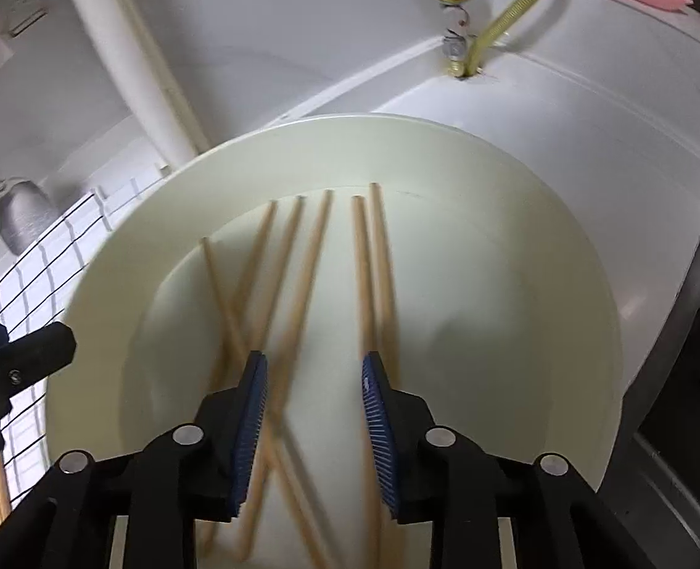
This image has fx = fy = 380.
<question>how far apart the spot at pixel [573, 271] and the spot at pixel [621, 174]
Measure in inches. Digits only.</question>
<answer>7.6</answer>
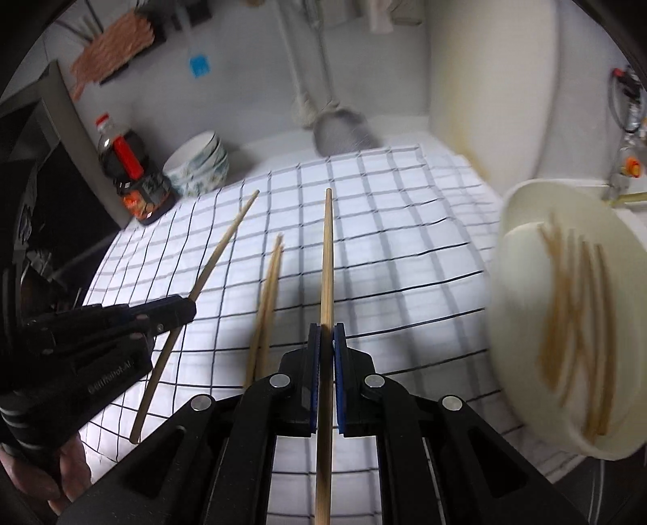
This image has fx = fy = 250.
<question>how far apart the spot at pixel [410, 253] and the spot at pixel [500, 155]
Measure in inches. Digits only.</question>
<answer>8.1</answer>
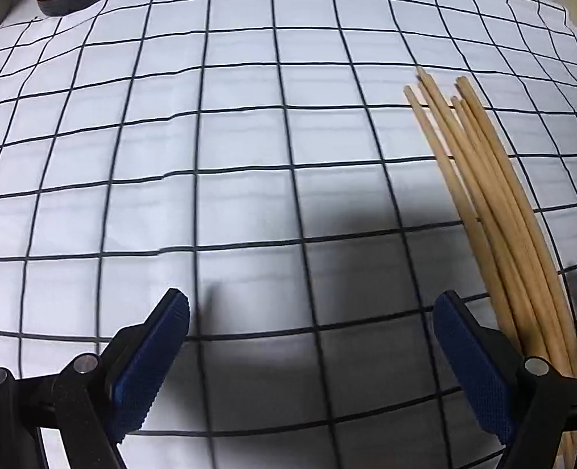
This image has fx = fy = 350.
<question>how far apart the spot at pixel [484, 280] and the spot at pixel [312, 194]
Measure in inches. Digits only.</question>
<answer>3.7</answer>
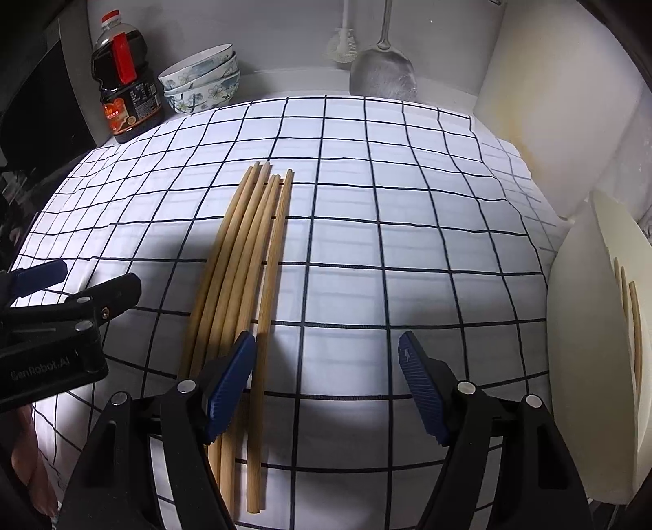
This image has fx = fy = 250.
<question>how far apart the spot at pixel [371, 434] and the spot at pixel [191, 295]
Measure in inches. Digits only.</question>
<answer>5.1</answer>
